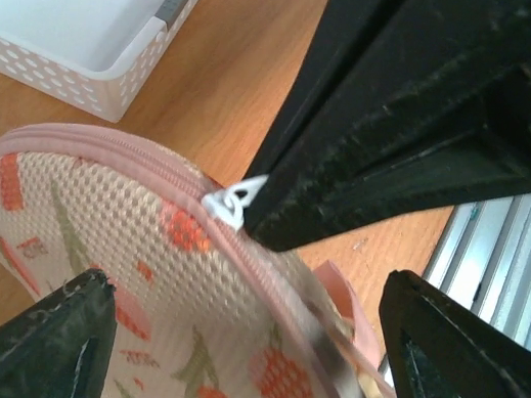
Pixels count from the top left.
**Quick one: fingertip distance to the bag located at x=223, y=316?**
0.8 cm

